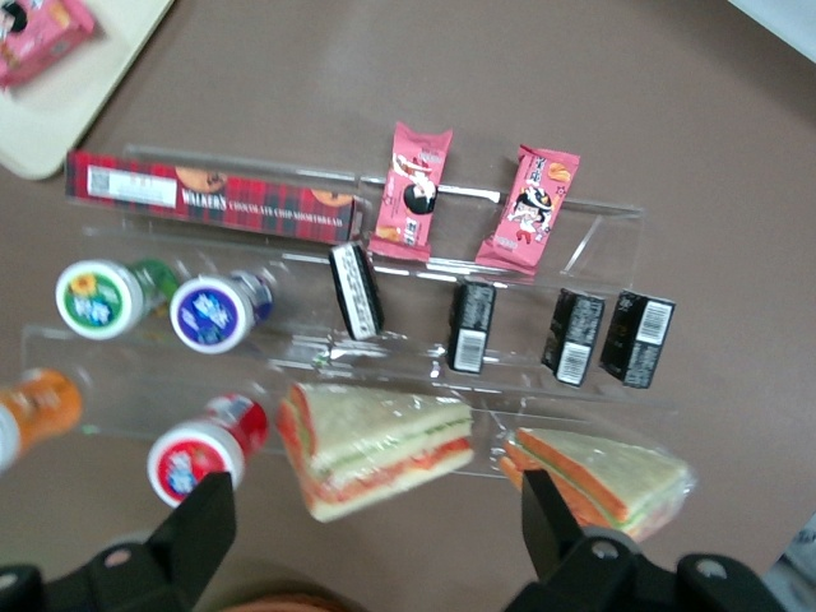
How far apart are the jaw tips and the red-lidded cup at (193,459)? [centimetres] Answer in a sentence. The red-lidded cup at (193,459) lies roughly 20.2 cm from the fingertips.
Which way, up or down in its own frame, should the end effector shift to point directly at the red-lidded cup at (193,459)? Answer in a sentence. To aim directly at the red-lidded cup at (193,459), the end effector must shift, in its own frame, down.
